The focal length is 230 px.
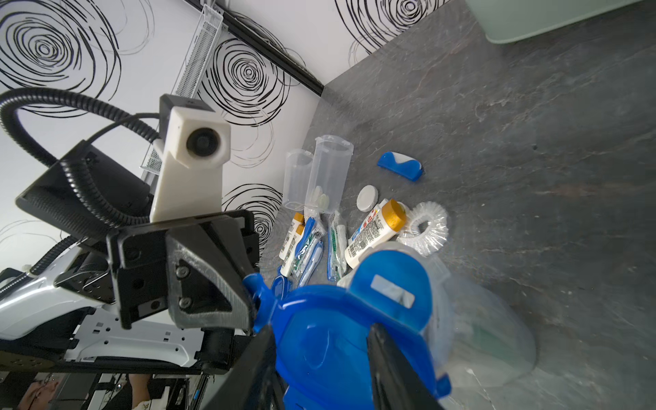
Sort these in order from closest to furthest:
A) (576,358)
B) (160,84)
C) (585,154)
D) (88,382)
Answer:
(576,358) → (585,154) → (160,84) → (88,382)

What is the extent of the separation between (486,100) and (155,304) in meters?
0.40

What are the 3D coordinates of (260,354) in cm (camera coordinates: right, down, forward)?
(-2.0, 4.6, 7.6)

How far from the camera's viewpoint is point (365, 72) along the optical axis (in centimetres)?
59.2

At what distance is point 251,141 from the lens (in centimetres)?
80.1

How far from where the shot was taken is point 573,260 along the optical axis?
0.18 m

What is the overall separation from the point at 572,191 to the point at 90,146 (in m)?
0.40

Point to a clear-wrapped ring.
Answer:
(424, 227)

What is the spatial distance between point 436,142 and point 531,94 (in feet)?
0.35

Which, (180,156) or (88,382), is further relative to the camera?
(88,382)

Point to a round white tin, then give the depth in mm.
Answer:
[367,197], 401 mm

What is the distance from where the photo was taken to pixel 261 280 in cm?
13.0

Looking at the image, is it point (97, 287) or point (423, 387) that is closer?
point (423, 387)

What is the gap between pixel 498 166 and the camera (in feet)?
0.82

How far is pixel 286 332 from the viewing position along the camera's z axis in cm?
11.2

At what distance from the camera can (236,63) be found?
757 mm

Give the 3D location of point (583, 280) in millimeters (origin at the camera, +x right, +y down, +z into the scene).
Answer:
(198, 54, 173)

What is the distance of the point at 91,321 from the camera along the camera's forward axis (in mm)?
373

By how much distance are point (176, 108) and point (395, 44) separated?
1.742 ft
